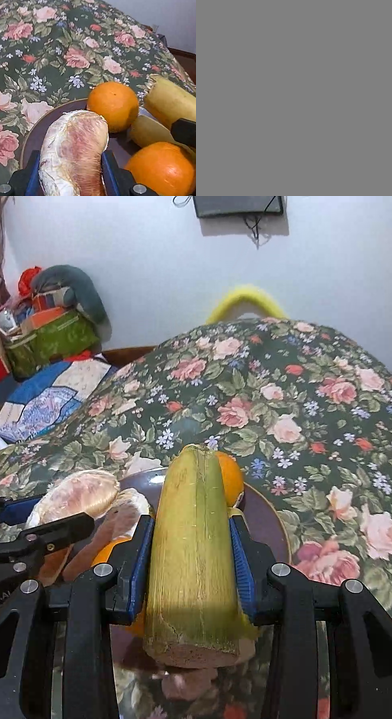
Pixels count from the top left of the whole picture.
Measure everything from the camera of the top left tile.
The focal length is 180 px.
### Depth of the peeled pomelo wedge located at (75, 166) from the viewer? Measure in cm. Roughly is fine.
10 centimetres.

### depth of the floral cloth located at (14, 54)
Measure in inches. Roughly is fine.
11 inches.

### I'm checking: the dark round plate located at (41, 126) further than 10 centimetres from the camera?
Yes.

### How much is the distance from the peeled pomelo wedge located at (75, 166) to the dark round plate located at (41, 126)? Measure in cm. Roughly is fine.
10 centimetres.

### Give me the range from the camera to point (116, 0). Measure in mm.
1294 millimetres.

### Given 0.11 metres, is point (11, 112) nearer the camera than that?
No.

